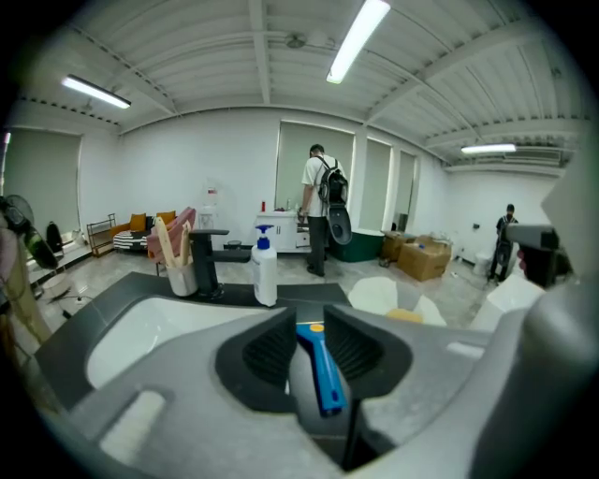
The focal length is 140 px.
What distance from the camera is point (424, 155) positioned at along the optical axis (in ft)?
8.830

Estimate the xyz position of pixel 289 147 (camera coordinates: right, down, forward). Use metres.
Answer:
(-0.284, -1.677, 2.347)

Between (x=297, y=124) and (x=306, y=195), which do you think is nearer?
(x=306, y=195)

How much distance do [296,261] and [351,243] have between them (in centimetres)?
96.4

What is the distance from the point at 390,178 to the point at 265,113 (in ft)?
9.661

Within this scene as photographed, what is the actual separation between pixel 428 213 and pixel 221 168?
16.329 ft

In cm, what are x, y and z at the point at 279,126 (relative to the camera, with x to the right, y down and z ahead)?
(-46.5, -202.0, 215.9)

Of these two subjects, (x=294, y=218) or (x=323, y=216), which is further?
(x=294, y=218)

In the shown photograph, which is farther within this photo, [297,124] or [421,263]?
[297,124]

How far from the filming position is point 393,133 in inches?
89.55

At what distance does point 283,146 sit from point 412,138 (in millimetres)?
2861

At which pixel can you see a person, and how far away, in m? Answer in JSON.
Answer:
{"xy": [323, 207], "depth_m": 1.643}

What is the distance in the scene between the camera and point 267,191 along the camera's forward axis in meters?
2.413

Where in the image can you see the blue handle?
(323,370)

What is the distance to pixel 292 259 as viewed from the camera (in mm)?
2345

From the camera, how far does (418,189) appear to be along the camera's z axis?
288.3cm

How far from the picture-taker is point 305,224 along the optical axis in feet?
7.217

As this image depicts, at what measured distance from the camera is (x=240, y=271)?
71.21 inches

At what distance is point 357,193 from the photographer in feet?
8.926
